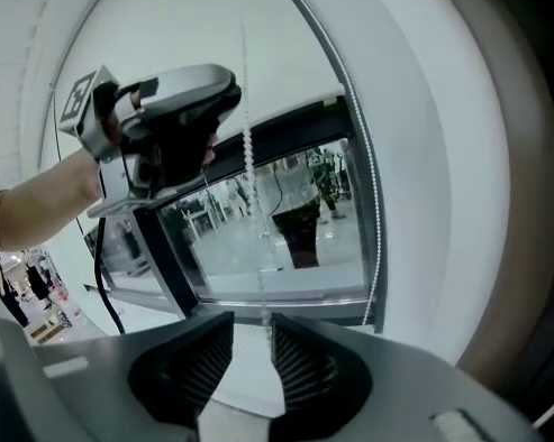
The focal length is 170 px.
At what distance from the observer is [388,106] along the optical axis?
0.296 metres

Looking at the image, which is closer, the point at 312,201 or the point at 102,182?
the point at 102,182

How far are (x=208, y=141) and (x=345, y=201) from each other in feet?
1.582

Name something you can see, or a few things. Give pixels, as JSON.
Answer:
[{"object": "chain", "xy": [246, 150]}]

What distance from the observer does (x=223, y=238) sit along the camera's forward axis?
70.5cm

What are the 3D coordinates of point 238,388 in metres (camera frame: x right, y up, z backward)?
(-0.111, -0.568, -0.412)

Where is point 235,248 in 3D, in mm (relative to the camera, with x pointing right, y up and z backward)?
(-178, -119, -709)

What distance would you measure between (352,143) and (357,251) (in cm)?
37.2

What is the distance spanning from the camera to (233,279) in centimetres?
78.0

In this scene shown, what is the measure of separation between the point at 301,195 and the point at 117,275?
2065mm

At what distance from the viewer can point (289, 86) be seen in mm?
337

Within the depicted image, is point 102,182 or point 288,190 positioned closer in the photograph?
point 102,182

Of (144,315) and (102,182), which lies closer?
(102,182)

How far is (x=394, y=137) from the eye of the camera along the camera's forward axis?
0.311 metres

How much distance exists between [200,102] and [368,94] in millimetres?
354

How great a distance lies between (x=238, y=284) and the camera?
782mm

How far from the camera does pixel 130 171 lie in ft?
0.380

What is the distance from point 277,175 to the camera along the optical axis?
558mm
